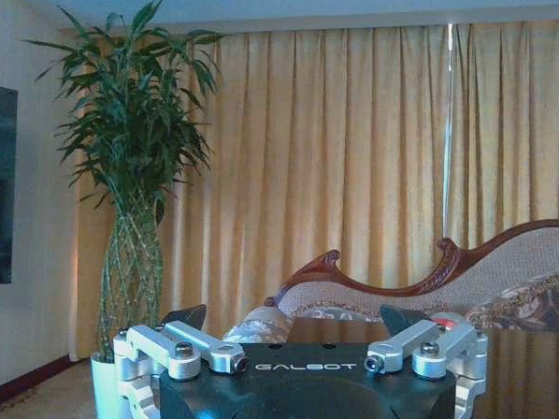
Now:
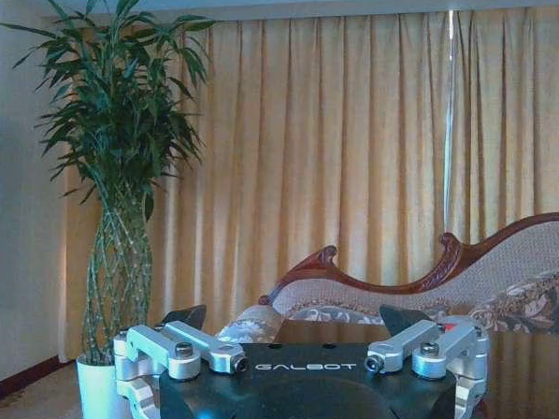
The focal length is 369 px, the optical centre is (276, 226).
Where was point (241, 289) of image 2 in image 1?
[247, 291]
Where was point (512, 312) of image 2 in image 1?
[507, 314]
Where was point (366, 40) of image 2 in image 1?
[369, 52]
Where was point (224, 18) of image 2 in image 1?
[234, 32]
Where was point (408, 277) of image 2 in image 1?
[409, 280]
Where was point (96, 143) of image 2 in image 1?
[111, 151]
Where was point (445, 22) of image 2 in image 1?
[444, 35]
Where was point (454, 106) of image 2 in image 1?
[453, 115]
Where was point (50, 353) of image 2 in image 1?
[64, 351]
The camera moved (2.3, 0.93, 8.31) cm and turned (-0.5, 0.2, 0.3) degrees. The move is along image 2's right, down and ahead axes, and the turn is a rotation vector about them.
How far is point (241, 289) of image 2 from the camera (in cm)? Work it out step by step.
Match in image 1: (247, 291)
Lens distortion: small
With the camera's turn undone = (247, 291) rotated by (0.5, -0.2, -0.3) degrees = (246, 288)
Disparity in x = 246 − 241 = 5 px, too small to triangulate
Depth ≈ 236.1 cm
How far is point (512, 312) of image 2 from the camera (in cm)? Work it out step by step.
Match in image 1: (507, 314)
Lens distortion: small
With the camera's turn undone = (507, 314) rotated by (0.5, -0.2, -0.3) degrees = (505, 309)
Disparity in x = 505 − 512 = -7 px, too small to triangulate
Depth ≈ 142.1 cm
